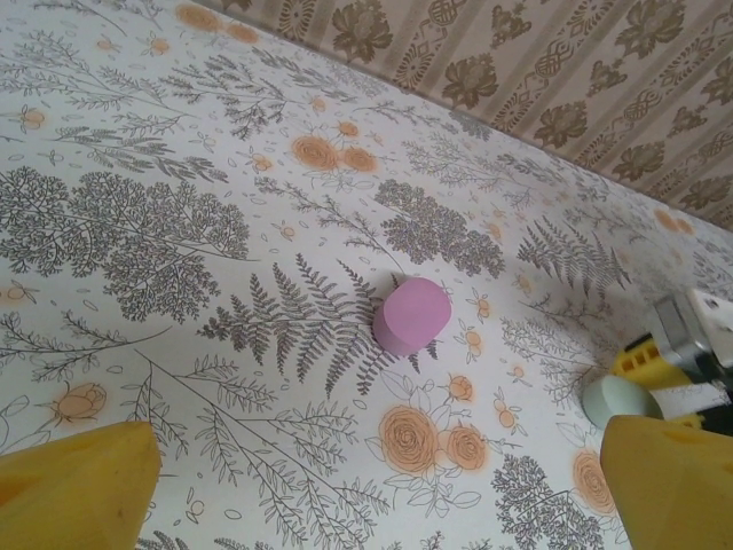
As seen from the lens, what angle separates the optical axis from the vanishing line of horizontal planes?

48°

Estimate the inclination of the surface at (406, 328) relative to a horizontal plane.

3°

